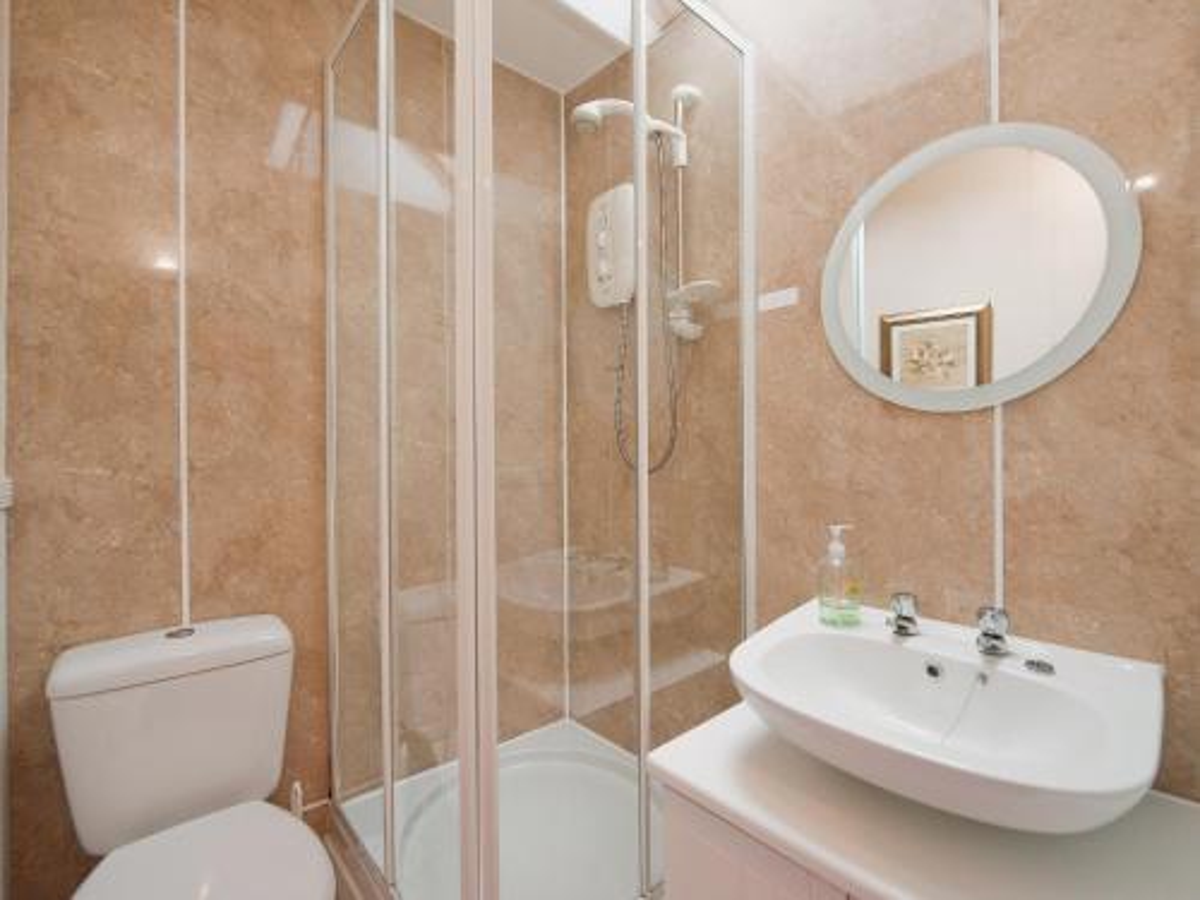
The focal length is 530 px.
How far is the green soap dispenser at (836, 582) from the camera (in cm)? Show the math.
Opposite edges: (836, 523), (840, 628)
True size ≈ 20.8 cm
Apparent size = √((840 - 836)² + (628 - 523)²) = 105 px
Distance = focal length · true size / apparent size = 530 · 20.8 / 105 = 105.0 cm
